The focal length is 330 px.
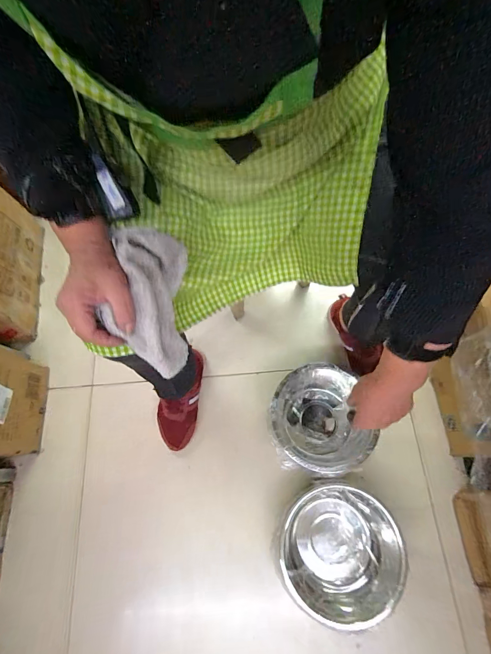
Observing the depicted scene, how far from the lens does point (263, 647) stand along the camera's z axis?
69.9 cm

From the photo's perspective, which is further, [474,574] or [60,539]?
[60,539]

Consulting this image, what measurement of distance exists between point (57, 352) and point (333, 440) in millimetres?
781

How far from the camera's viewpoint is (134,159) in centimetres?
40.2

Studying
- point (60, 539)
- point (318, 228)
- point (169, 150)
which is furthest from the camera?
point (60, 539)

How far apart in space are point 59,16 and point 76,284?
0.730 feet

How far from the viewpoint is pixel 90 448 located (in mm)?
803

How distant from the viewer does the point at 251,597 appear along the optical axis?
693 mm

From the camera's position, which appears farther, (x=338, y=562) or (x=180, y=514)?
(x=180, y=514)

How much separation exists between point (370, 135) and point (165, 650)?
102.2 cm

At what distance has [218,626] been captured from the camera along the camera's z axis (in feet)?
2.322

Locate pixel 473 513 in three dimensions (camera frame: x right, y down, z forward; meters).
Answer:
(0.494, 0.405, 0.721)

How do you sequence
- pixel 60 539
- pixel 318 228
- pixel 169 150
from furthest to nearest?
pixel 60 539, pixel 318 228, pixel 169 150

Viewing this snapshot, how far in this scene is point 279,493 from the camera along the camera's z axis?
734 millimetres

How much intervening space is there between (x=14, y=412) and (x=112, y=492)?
0.284 metres

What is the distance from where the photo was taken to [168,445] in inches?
30.43

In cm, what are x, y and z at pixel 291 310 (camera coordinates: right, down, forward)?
(14.2, -5.0, 101.4)

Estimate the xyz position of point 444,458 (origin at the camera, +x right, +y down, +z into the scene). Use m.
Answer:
(0.457, 0.302, 0.765)

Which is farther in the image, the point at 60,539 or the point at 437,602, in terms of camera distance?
the point at 60,539

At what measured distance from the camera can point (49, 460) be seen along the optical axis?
85.3 cm

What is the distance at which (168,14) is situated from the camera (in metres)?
0.236

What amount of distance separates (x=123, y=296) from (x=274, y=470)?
0.569 metres

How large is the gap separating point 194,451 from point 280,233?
22.29 inches
